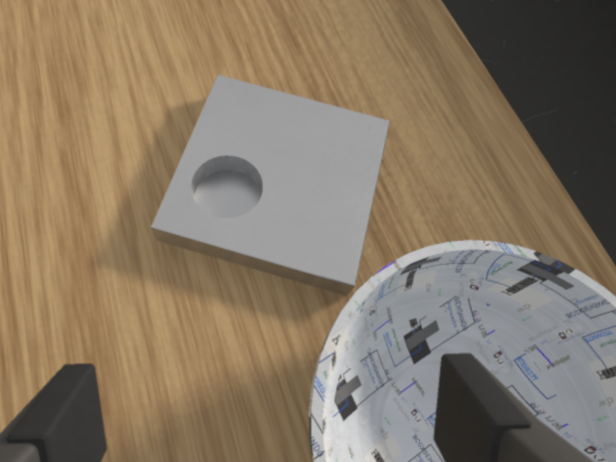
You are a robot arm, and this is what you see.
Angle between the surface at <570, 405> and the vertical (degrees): 40
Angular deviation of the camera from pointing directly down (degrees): 25
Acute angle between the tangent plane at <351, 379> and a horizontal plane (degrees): 47
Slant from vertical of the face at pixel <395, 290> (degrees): 22
